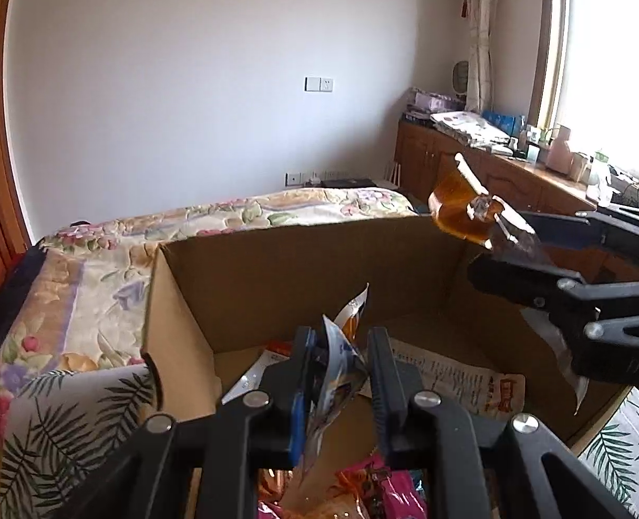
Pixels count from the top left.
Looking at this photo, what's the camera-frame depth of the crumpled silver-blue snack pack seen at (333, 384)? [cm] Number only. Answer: 10.9
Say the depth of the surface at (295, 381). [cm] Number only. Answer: 9.0
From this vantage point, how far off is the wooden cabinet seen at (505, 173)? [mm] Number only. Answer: 1294
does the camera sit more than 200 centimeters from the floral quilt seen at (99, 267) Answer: no
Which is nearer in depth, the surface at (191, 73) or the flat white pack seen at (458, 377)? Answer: flat white pack seen at (458, 377)
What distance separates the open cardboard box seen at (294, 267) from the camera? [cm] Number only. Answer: 27.0
